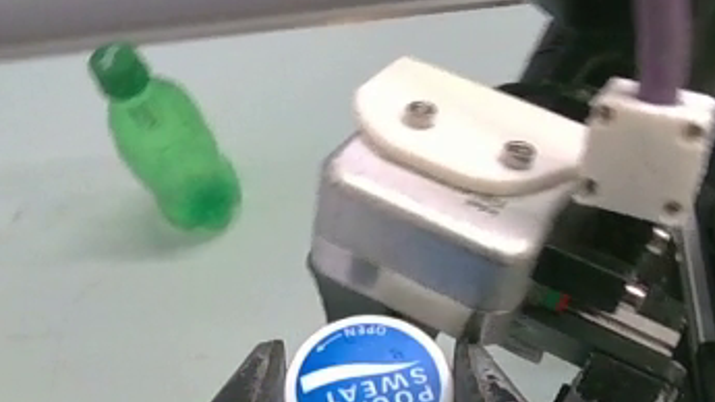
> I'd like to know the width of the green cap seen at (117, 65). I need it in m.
about 0.029 m
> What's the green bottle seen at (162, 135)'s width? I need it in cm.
about 5.9 cm
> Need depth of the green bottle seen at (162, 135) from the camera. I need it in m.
about 0.517 m
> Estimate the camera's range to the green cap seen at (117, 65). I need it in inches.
about 18.5 in
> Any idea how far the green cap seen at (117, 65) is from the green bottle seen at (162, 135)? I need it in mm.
about 59 mm
